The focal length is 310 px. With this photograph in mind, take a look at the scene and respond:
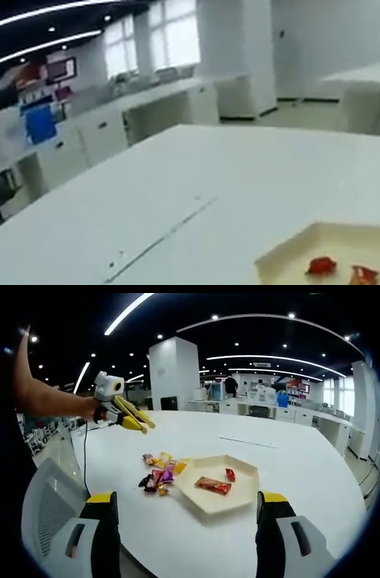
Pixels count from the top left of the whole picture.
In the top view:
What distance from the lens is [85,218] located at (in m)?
0.687

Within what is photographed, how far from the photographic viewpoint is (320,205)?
1.581 ft

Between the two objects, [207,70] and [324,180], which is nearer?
[324,180]

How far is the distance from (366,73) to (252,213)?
2.487 metres

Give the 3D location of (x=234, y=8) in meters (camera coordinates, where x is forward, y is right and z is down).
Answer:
(4.122, 0.446, -1.889)

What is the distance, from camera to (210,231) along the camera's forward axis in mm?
497

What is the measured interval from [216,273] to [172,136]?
32.86 inches

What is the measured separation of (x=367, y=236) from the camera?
345 millimetres

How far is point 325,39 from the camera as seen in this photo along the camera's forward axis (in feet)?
13.890

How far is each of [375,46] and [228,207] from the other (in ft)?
14.012

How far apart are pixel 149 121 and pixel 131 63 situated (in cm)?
357.9

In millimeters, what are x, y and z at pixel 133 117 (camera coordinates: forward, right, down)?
(3674, -680, -310)

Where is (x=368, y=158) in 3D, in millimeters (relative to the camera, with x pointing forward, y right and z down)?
(628, 403, 27)

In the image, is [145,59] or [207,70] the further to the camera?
[145,59]

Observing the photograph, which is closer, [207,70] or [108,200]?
[108,200]

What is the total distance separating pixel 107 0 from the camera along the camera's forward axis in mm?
5297

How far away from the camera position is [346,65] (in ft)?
13.471

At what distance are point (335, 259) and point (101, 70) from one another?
7.359 metres

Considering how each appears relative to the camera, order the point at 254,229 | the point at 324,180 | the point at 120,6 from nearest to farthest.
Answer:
the point at 254,229
the point at 324,180
the point at 120,6

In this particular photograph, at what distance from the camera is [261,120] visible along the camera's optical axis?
4.188m

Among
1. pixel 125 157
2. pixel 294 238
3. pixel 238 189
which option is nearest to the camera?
pixel 294 238

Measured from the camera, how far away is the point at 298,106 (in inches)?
181.11

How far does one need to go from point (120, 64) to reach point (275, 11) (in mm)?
3516
